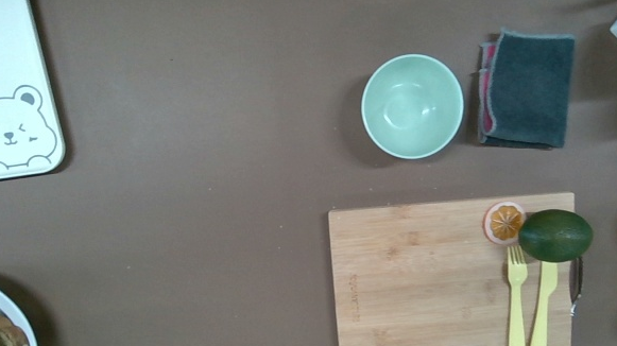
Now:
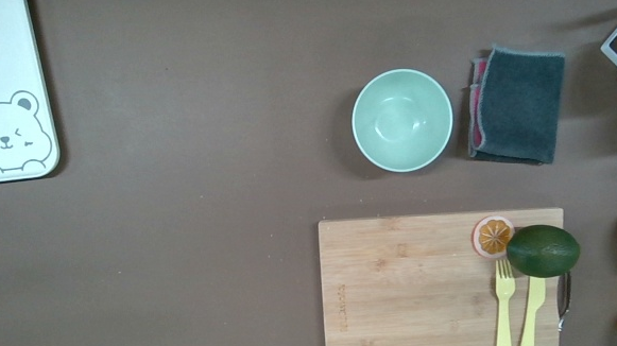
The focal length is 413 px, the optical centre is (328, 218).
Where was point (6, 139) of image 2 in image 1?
[10, 135]
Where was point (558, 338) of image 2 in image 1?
[570, 323]
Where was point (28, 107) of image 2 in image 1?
[31, 102]
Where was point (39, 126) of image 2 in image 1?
[44, 121]
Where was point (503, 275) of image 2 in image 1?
[515, 261]
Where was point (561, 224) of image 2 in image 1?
[572, 208]
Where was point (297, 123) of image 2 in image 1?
[305, 112]
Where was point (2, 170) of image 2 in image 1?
[7, 166]
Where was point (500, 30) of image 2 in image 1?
[508, 13]
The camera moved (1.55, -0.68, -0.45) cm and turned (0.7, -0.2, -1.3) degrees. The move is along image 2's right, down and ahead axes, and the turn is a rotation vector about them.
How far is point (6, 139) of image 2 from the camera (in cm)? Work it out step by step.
In image 1: (10, 135)
Lens distortion: small
Without the rotation = (10, 135) rotated by (-0.7, 0.2, 1.3) degrees = (15, 133)
Disparity in x = 15 - 6 = 9 px, too small to triangulate
Depth ≈ 53.2 cm
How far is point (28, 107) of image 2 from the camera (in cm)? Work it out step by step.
In image 1: (31, 102)
Lens distortion: small
Without the rotation = (31, 102) rotated by (-0.7, 0.2, 1.3) degrees = (37, 101)
Disparity in x = 37 - 28 = 9 px, too small to triangulate
Depth ≈ 52.6 cm
